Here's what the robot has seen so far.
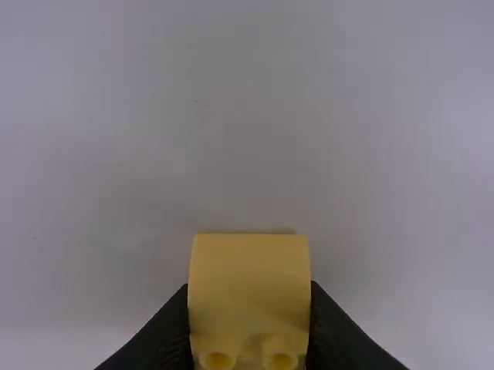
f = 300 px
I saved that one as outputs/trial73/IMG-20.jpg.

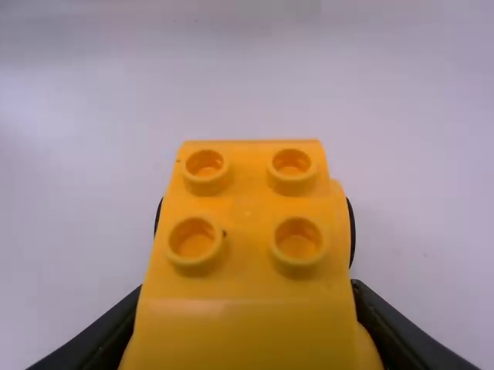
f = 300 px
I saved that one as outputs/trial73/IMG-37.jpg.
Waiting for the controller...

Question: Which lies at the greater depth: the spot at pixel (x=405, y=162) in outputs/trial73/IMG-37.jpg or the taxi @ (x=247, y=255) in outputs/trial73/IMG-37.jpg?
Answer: spot at pixel (x=405, y=162) in outputs/trial73/IMG-37.jpg

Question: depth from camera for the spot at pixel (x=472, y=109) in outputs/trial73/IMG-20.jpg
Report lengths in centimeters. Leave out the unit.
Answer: 8

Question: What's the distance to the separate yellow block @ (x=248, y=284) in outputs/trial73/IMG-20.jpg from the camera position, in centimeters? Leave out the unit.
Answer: 8

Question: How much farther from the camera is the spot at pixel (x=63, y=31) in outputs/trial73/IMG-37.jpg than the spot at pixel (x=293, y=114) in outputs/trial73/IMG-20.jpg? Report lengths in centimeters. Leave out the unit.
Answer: 17

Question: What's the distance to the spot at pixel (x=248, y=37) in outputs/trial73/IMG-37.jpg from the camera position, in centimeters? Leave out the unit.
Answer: 23

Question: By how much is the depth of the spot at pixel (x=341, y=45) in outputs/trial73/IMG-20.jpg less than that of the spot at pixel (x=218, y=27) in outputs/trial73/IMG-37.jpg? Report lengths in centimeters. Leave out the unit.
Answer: 17

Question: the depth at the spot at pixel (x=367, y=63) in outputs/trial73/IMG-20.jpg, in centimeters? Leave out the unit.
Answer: 7

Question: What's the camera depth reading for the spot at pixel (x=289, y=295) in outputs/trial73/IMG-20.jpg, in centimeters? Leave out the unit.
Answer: 8

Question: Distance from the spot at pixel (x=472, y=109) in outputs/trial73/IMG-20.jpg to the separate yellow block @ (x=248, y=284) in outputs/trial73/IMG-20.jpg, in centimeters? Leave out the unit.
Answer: 7

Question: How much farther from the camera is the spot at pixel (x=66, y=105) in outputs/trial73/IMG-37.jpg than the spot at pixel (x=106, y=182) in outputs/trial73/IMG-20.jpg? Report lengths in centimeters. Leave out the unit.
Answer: 10

